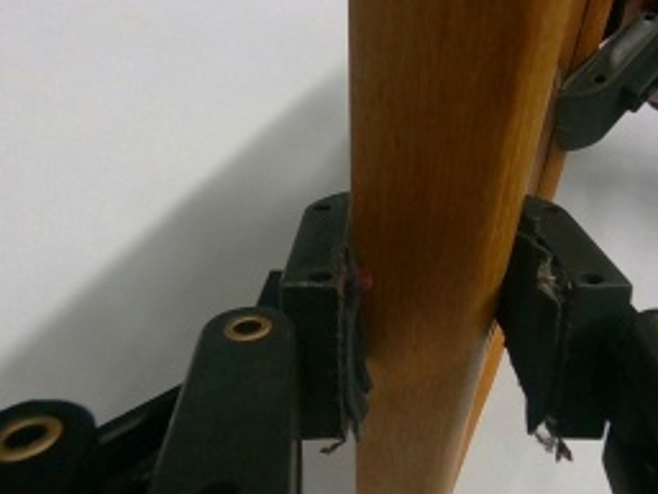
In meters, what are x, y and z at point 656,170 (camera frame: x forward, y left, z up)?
(0.319, -0.199, 0.047)

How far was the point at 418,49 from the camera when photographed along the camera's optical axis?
0.059 metres

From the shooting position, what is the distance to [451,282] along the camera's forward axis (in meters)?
0.079

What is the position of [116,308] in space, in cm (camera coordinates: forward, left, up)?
(19.1, 6.9, -2.0)

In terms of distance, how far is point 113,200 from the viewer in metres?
0.219

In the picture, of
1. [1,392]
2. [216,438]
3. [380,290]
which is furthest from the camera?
[1,392]

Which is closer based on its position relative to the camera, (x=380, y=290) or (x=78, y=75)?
(x=380, y=290)

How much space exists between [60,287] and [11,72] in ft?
0.387

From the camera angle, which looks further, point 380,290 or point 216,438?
point 380,290

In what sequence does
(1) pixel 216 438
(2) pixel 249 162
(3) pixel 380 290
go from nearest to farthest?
(1) pixel 216 438, (3) pixel 380 290, (2) pixel 249 162

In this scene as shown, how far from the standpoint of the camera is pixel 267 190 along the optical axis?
0.239 metres

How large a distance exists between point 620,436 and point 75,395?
0.151 meters

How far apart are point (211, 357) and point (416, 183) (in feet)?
0.109

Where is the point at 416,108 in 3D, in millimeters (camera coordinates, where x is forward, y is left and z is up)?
(64, -10, 16)

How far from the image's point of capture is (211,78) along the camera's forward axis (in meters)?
0.279

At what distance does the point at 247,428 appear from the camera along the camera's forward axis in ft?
0.189

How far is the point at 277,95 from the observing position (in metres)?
0.282

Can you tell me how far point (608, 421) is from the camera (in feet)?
0.252

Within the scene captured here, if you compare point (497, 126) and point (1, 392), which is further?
point (1, 392)

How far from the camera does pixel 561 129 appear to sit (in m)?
0.156

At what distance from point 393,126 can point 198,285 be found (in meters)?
0.149

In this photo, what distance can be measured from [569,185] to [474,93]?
25.7cm
